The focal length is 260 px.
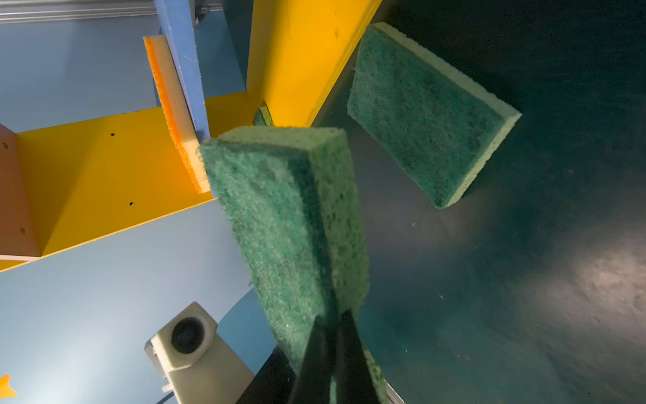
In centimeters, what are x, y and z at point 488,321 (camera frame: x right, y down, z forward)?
(12.1, 8.1, 20.0)

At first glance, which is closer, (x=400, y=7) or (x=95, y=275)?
(x=400, y=7)

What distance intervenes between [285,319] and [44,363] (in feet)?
2.548

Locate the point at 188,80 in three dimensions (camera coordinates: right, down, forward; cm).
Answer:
(-9.6, -8.2, 18.3)

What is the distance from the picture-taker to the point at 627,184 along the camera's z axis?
10.7cm

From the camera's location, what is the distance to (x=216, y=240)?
0.702m

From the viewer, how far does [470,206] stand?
17.8 cm

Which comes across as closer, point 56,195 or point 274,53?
point 274,53

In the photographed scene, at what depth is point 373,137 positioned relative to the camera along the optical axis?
21.0 cm

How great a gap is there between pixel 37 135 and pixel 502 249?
67.4cm

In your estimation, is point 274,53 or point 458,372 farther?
point 274,53

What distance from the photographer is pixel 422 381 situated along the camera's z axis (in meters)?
0.317

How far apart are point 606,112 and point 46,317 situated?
875 mm

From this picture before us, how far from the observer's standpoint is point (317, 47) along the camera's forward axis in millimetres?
260

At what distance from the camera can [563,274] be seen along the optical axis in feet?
0.466

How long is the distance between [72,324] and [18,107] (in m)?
0.432

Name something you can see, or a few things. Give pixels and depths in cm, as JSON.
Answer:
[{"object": "counter", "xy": [558, 285], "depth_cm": 14.6}]

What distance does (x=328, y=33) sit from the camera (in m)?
0.234
